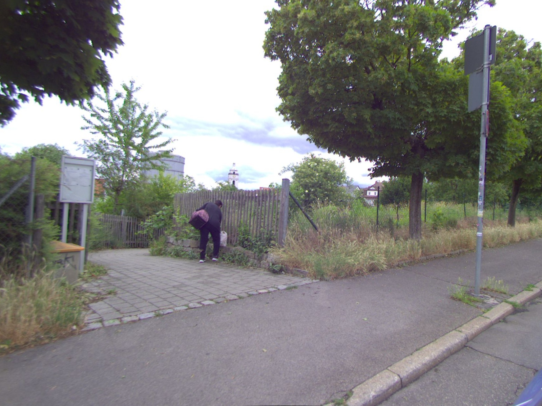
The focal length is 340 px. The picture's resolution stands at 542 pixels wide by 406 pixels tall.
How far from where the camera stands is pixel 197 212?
23.9ft

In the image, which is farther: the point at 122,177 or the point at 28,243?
the point at 122,177

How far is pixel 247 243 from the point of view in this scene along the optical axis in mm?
7350

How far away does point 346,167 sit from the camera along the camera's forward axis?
22199 millimetres

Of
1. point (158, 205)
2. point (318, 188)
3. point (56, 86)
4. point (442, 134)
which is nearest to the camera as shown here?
point (56, 86)

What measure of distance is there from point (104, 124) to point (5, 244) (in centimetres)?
1241

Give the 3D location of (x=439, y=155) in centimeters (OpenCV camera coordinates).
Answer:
(429, -115, 832)

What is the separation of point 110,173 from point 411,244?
11.3 m

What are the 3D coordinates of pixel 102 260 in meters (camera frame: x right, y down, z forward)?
(-4.28, 1.40, 8.78)

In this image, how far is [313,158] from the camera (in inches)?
911

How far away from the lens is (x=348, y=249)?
6798 mm

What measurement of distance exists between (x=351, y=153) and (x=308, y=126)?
1.31m

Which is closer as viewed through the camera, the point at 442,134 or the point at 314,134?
the point at 442,134

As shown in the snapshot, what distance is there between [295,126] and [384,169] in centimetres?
344

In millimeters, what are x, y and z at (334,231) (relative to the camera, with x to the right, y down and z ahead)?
(1397, 599, 7345)

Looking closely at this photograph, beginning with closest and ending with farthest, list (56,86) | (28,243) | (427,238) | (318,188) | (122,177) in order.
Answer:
(56,86) → (28,243) → (427,238) → (122,177) → (318,188)

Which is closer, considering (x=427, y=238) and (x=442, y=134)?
(x=442, y=134)

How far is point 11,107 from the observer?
14.1ft

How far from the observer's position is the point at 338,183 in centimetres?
2162

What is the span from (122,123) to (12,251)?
12862 mm

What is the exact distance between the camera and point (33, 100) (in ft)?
12.4

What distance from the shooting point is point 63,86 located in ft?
10.9

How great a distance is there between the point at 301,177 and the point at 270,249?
1505 centimetres
